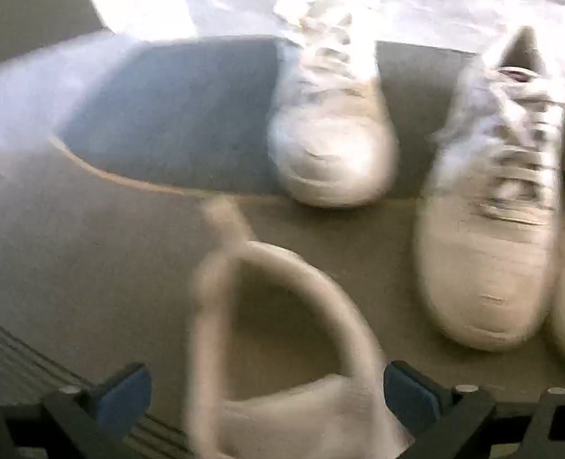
Input: Estimate the camera's range to the spot at (x=421, y=402).
Output: 3.8 inches, roughly.
Input: Depth of the spot at (x=66, y=432) from the viewer?
Output: 2.6 inches, roughly.
Input: If I'm looking through this camera, how far away is the spot at (x=52, y=407)?
Output: Depth: 2.9 inches.
Input: How far is the spot at (x=489, y=153) from me, looking through this camera?
Output: Depth: 9.2 inches.
Input: Depth estimate for the spot at (x=172, y=393), please.
Output: About 10.2 inches from the camera.
Input: what is distance of the spot at (x=75, y=444) to the camera
Output: It's roughly 2.5 inches from the lens.
Input: please estimate depth for the spot at (x=183, y=292)
Output: I'd estimate 12.0 inches.
